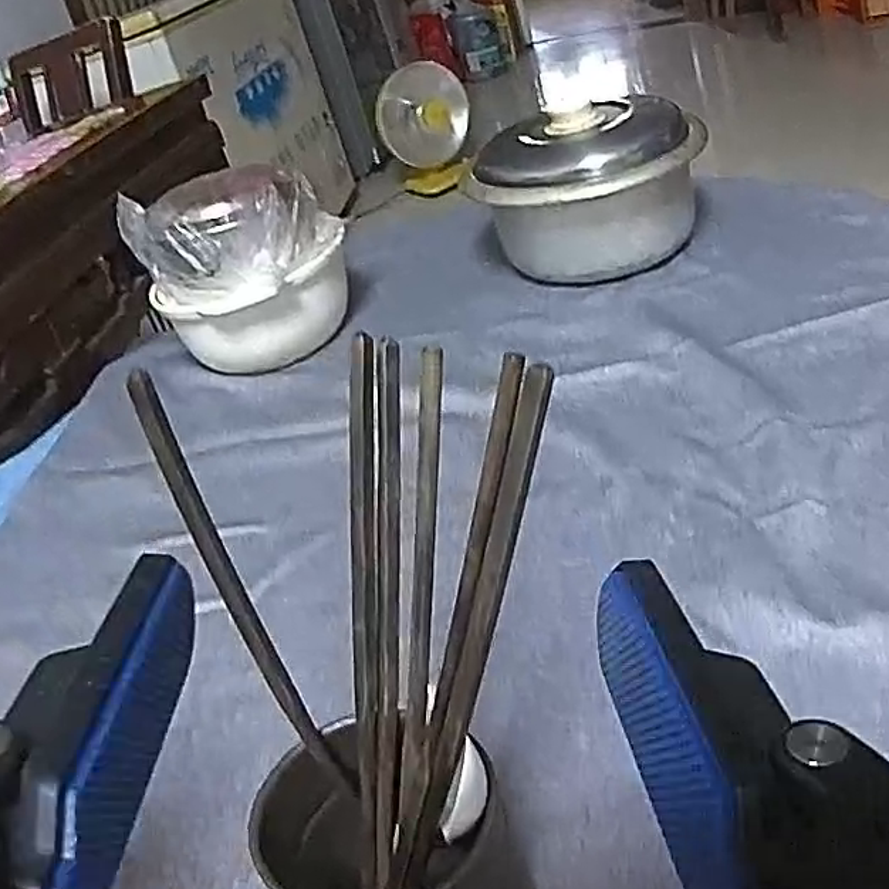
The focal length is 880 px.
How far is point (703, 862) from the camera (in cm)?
7.6
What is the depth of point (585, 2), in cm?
487.2
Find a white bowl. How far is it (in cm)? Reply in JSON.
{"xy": [259, 318], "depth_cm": 71.3}
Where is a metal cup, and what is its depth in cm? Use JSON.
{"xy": [395, 884], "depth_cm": 24.1}
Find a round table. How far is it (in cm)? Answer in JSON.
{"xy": [871, 450], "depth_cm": 44.5}
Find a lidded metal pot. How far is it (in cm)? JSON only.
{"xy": [587, 209], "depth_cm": 67.4}
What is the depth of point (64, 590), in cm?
55.1
